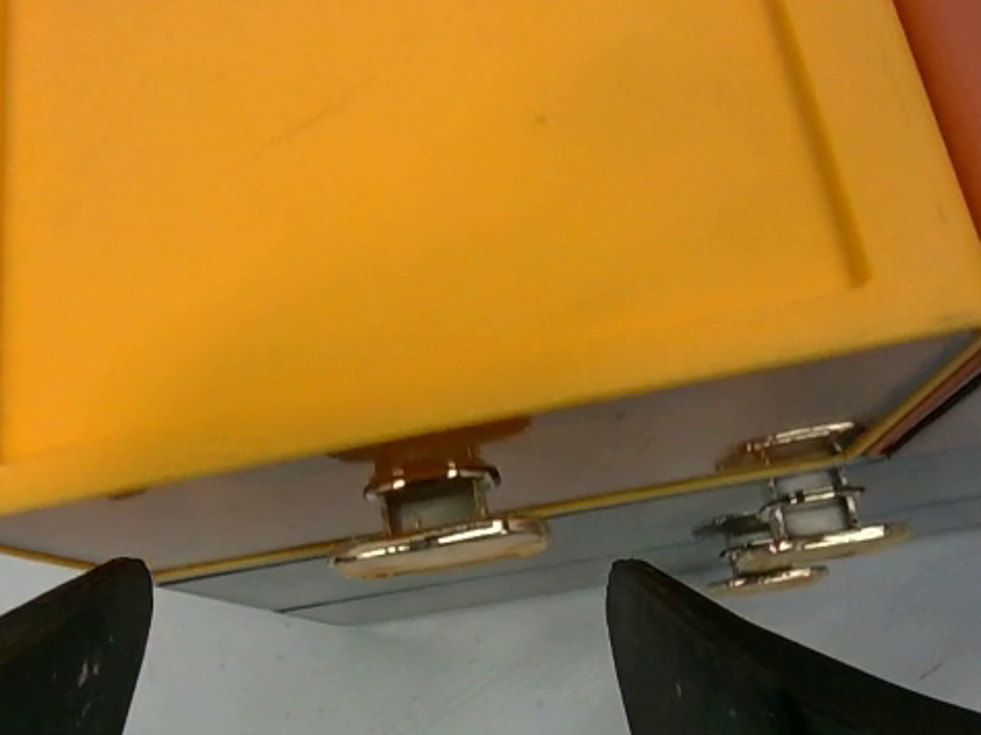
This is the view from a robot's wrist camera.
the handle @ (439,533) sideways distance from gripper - Right 1.1 centimetres.
